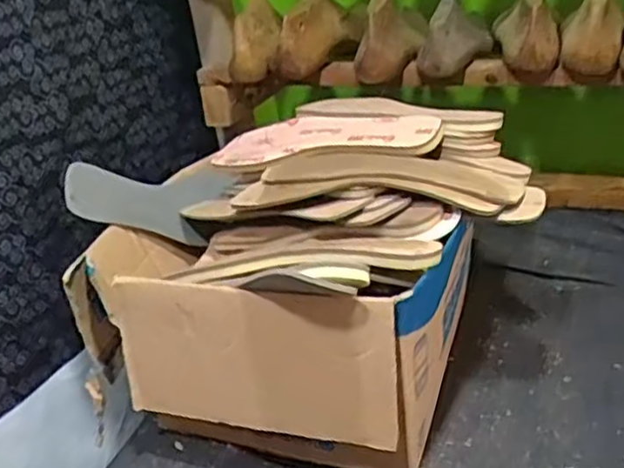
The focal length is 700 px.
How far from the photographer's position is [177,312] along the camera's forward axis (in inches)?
21.33

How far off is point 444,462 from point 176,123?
629 mm

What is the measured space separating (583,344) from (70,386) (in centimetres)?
55.1

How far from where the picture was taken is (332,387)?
511 millimetres

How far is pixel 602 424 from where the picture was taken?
58.4 cm

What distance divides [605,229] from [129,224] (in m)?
0.563

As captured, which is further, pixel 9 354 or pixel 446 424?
pixel 9 354

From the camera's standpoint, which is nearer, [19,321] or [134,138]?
[19,321]

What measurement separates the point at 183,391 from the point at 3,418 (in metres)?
0.286

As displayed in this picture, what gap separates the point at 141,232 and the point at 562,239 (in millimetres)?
491

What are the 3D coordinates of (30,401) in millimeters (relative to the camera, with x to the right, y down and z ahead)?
(-304, 181, 748)

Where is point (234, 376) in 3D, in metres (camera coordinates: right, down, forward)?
(-0.060, 0.109, 0.534)

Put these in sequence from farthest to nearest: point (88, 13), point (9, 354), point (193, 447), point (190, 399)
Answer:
point (88, 13), point (9, 354), point (193, 447), point (190, 399)

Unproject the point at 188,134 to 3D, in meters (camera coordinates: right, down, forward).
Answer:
(-0.180, -0.145, 1.009)

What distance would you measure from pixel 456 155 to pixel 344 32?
1.169 ft

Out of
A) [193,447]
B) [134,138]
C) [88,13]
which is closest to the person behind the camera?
[193,447]

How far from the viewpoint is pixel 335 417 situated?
0.518 metres

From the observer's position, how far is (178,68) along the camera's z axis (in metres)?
0.993

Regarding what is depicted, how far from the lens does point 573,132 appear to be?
1058 millimetres

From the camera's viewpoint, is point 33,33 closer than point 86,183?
No

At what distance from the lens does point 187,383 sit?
0.555 m

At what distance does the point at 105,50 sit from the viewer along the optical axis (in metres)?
0.862

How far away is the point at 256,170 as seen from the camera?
69.5 centimetres
